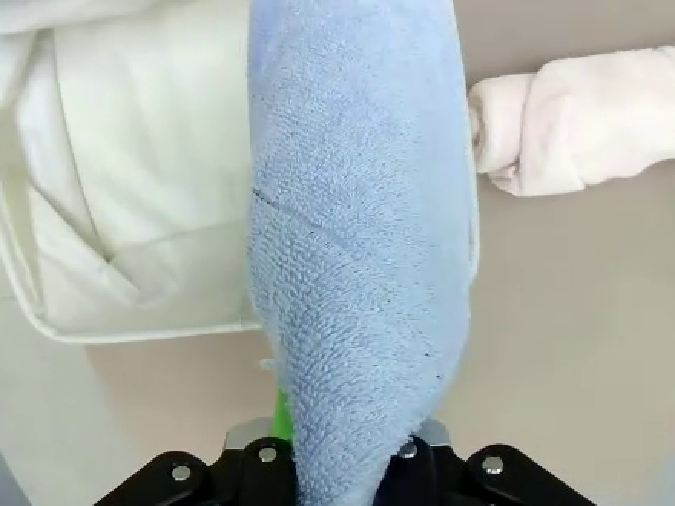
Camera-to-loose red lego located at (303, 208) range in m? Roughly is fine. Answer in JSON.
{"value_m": null}

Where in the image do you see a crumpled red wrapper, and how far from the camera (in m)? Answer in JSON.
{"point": null, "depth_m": null}

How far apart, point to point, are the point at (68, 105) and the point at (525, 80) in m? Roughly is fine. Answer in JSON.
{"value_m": 0.33}

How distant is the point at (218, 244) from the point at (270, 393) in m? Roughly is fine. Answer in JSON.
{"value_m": 0.16}

